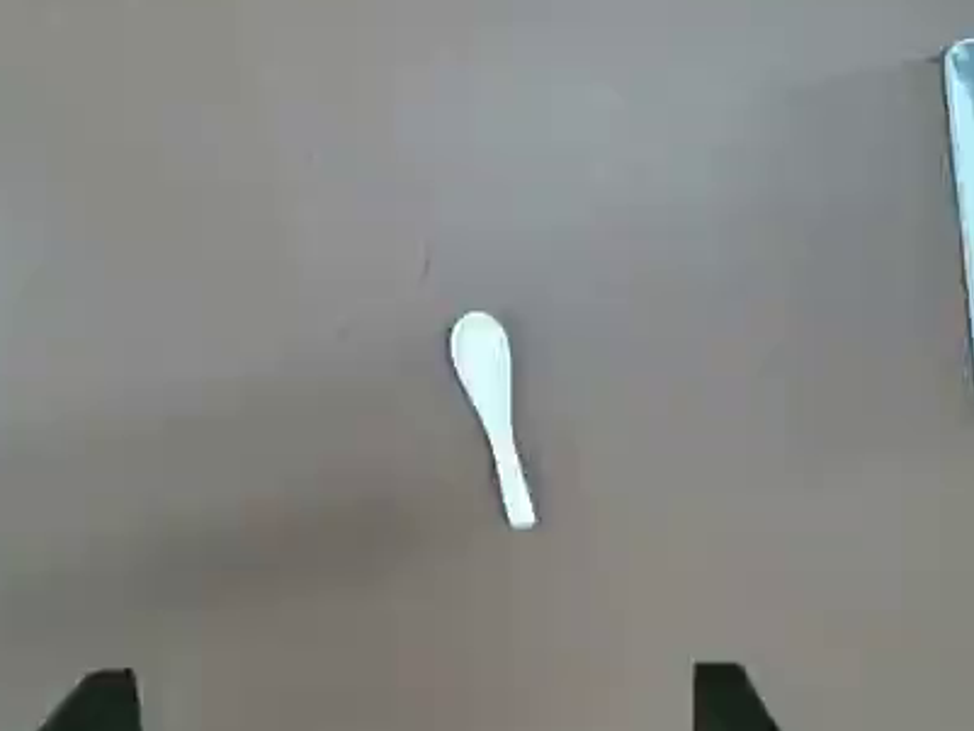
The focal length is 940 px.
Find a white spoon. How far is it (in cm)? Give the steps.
Location: (482, 350)
Edges: (473, 312), (509, 523)
Size in the image = sqrt((509 - 473)**2 + (523 - 312)**2) = 214 px
Physical size ~ 14.3 cm
Depth = focal length * physical size / size in the image = 940 * 14.3 / 214 = 62.8 cm
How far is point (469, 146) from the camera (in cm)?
59.8
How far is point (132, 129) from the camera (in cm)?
59.5
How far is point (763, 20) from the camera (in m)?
0.590
